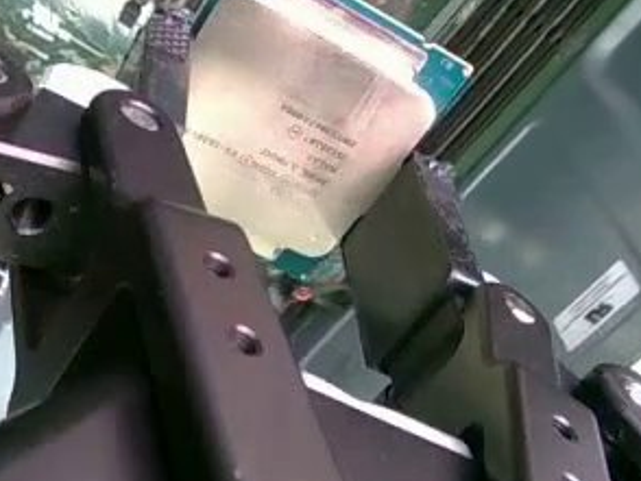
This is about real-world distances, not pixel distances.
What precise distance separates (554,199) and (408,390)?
21.7 cm

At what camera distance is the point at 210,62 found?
0.14 meters

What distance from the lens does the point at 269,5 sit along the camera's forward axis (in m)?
0.13

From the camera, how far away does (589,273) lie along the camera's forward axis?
0.29 meters

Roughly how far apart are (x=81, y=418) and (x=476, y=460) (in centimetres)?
4.6

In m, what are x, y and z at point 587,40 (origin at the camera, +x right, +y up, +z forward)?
(0.104, 0.079, 0.350)

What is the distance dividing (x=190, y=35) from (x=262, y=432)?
0.08 m

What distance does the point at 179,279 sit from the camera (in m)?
0.08

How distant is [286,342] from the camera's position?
0.08 meters

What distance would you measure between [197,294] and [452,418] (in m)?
0.04

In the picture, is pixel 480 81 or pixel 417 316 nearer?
pixel 417 316

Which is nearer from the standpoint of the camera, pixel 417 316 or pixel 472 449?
pixel 472 449

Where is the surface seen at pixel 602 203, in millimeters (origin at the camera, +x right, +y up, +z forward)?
(95, 13, 305)

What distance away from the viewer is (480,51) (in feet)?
1.14

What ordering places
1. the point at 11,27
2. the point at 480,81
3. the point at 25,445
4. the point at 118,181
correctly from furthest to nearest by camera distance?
the point at 480,81, the point at 11,27, the point at 118,181, the point at 25,445

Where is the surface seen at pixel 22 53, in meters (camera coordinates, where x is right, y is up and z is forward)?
(-0.119, 0.075, 0.332)

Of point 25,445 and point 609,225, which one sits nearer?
point 25,445

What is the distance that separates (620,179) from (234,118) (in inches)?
7.81

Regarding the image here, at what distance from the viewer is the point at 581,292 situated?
292 millimetres

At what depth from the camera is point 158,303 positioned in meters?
0.08

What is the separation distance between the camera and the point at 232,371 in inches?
2.91

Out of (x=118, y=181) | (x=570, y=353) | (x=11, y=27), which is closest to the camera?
(x=118, y=181)
